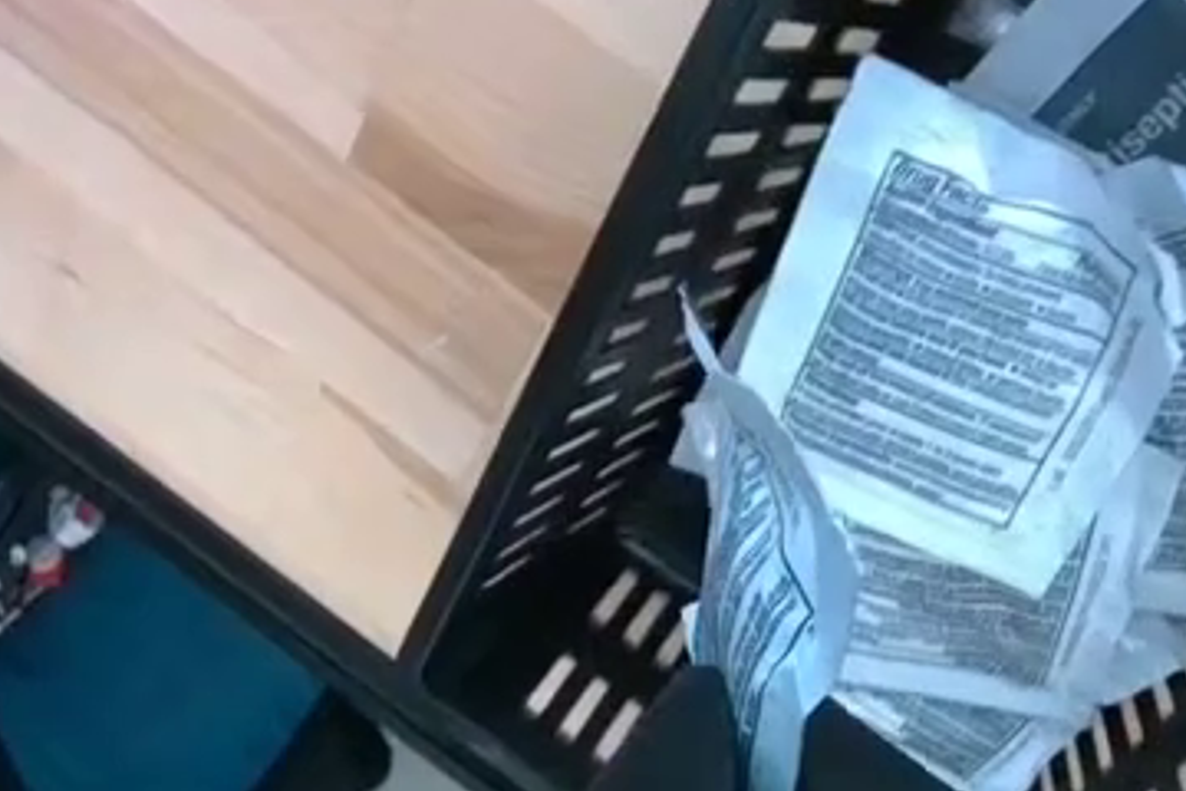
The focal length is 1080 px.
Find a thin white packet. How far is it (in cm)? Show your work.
Position in the image: (960, 364)
Edge pixels: (876, 530), (1051, 143)
Span in the image = √((1051 - 876)² + (530 - 143)²) = 425 px
Physical span ≈ 5.2 cm
Depth = focal length · physical span / span in the image = 1080 · 5.2 / 425 = 13.2 cm
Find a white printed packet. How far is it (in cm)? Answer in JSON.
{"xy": [1148, 57], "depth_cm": 13.1}
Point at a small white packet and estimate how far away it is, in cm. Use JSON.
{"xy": [980, 746], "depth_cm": 17.8}
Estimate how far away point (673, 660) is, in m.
0.196
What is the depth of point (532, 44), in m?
0.171
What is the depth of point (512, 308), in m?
0.194
